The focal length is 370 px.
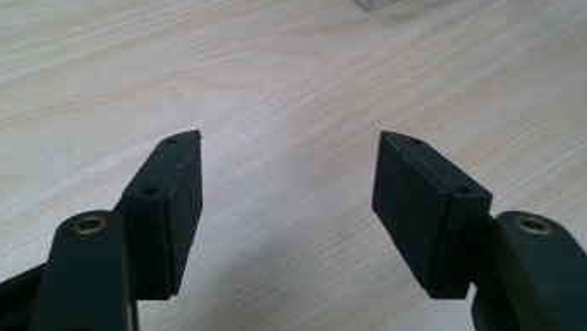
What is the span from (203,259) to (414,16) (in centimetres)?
16.5

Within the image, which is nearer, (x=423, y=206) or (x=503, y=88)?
(x=423, y=206)

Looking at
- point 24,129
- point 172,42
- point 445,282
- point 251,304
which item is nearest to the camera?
point 445,282

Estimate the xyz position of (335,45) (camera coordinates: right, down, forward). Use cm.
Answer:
(2.1, -6.0, 18.7)

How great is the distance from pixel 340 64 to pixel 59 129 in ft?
0.43

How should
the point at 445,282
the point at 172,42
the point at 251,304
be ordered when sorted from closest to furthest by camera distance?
the point at 445,282 < the point at 251,304 < the point at 172,42

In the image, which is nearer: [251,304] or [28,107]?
[251,304]

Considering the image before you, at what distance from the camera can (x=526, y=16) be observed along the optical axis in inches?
8.27

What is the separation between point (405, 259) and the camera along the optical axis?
95mm

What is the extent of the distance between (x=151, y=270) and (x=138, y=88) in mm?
112

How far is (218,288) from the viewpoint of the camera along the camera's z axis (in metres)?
0.13

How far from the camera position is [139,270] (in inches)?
3.00

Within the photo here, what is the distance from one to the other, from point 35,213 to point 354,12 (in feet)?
0.58

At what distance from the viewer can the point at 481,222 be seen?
0.08 meters

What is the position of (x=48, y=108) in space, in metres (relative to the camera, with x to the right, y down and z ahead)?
(-0.107, -0.025, 0.154)

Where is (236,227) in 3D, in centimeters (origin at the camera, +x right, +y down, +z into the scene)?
(-2.1, 2.3, 13.7)

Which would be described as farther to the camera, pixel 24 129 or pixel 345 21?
pixel 345 21

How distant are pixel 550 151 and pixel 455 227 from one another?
11.7 centimetres

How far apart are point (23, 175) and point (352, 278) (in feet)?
0.43

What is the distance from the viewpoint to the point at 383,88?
176 millimetres

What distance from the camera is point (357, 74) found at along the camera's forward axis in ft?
0.59

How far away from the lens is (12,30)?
0.17 m

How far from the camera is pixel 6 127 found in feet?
0.49
